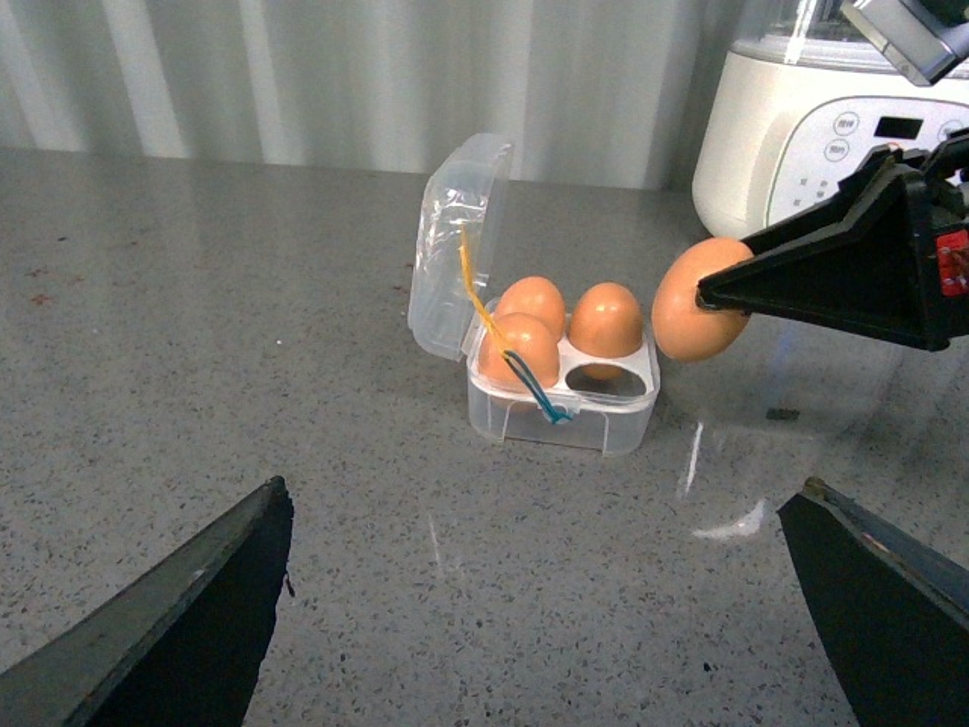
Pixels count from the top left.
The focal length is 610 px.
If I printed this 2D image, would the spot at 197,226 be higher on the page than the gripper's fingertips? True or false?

True

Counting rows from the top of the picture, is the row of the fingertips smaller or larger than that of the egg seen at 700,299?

Larger

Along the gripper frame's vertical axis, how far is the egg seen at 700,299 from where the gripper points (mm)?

Down by 35 mm

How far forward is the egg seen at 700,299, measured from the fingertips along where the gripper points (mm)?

167 mm

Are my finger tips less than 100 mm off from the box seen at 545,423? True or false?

False

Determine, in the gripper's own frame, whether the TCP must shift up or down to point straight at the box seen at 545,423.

Down

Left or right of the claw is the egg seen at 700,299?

Right

